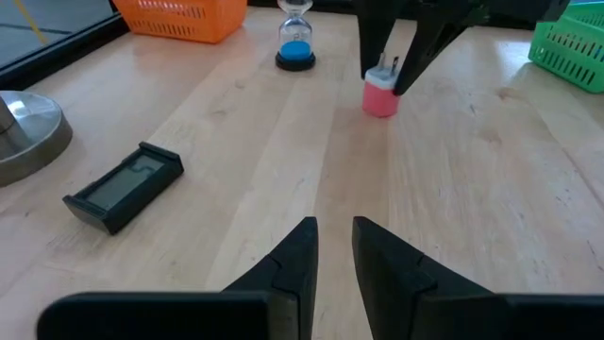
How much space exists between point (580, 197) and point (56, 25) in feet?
11.20

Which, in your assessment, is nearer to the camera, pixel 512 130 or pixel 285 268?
pixel 285 268

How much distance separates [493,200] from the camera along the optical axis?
0.20m

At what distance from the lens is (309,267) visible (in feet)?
0.23

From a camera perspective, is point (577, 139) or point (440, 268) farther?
point (577, 139)

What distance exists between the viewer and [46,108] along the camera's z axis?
236 mm

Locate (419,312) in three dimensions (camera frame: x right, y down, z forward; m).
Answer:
(0.022, 0.026, 0.057)

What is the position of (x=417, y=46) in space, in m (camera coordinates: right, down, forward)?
(0.083, -0.092, 0.222)

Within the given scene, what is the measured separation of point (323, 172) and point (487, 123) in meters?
0.16

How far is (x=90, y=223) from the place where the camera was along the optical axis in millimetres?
178

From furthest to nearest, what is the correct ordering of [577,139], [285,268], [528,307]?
[577,139]
[285,268]
[528,307]

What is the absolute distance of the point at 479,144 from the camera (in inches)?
9.72

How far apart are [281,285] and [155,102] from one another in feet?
0.90

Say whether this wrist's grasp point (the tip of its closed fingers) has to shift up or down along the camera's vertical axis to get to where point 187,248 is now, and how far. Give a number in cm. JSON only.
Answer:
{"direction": "down", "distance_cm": 2.3}

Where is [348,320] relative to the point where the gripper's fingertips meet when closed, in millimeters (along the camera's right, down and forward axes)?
(11, 51, 34)

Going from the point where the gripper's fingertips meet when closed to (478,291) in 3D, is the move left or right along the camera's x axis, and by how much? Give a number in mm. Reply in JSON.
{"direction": "right", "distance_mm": 24}

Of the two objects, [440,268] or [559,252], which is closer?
[440,268]

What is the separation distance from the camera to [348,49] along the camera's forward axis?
0.38m

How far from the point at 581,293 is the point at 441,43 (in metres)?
0.18

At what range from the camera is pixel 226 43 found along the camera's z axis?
38.5 centimetres

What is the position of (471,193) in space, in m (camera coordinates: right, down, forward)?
(0.114, 0.014, 0.207)

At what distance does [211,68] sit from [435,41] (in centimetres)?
22.9

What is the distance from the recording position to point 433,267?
0.223 ft

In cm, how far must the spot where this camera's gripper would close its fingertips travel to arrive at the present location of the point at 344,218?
8.1

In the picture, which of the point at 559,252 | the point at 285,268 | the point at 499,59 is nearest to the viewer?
the point at 285,268

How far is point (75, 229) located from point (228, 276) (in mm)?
99

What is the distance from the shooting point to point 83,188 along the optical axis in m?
0.18
